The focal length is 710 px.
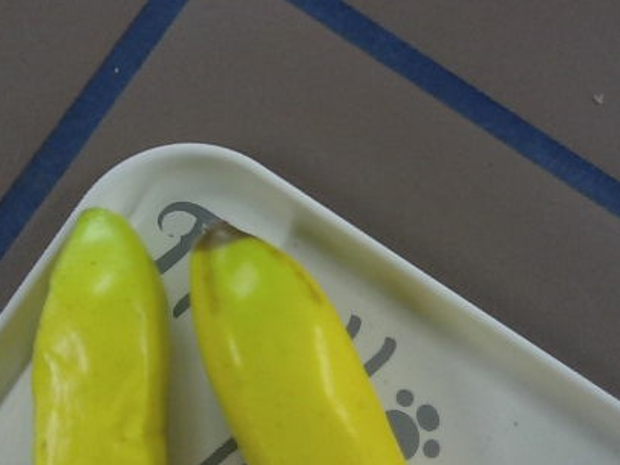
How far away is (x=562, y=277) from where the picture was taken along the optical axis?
21.3 cm

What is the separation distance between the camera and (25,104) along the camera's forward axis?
0.682ft

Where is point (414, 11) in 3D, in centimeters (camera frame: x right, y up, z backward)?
(3.2, 6.9, -21.9)

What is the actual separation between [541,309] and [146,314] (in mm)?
115

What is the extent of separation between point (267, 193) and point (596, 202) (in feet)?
0.329

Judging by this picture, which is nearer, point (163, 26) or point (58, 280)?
point (58, 280)

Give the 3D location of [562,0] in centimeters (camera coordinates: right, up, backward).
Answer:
(8.0, 7.3, -22.3)

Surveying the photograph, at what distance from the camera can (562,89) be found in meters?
0.220

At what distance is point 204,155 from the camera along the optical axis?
7.88 inches

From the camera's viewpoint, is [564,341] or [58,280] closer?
[58,280]

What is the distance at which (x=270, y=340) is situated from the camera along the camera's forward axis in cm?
17.1

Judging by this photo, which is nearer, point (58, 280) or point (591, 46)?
point (58, 280)

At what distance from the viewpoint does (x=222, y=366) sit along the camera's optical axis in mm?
175

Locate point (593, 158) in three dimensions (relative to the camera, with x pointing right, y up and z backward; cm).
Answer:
(8.7, 2.3, -21.8)

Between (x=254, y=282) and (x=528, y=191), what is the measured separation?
0.093m

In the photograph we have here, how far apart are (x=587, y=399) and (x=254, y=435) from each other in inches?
3.88

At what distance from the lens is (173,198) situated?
205 millimetres

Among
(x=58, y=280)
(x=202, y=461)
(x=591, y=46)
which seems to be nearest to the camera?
(x=58, y=280)

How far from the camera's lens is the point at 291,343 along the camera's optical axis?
170mm

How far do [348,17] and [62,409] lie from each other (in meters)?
0.137

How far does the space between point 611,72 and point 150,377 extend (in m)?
0.165

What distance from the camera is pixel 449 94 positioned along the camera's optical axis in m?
0.217

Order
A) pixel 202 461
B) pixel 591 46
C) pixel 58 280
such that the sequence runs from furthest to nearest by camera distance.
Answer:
pixel 591 46 > pixel 202 461 > pixel 58 280
